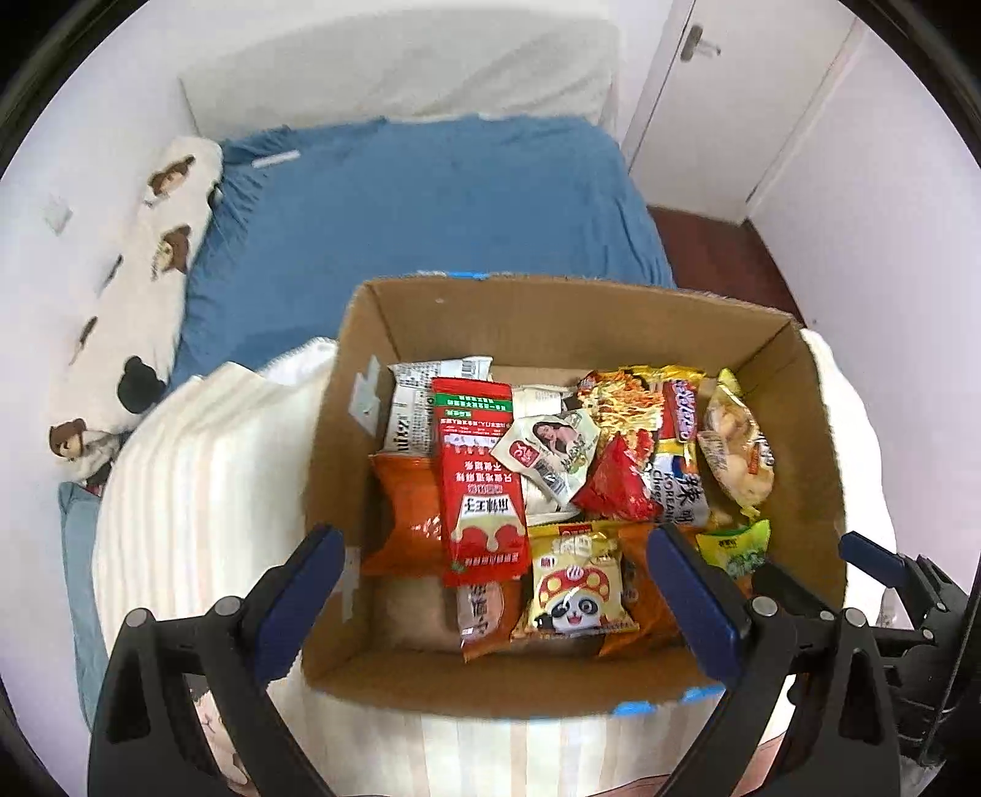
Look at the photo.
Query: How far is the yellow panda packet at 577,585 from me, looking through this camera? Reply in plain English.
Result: 21.9 cm, roughly.
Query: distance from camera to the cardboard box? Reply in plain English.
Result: I'd say 26.1 cm.
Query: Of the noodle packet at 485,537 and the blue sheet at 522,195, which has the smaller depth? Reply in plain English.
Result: The nearer one is the noodle packet.
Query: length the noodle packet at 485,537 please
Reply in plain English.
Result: My estimate is 13.1 cm.
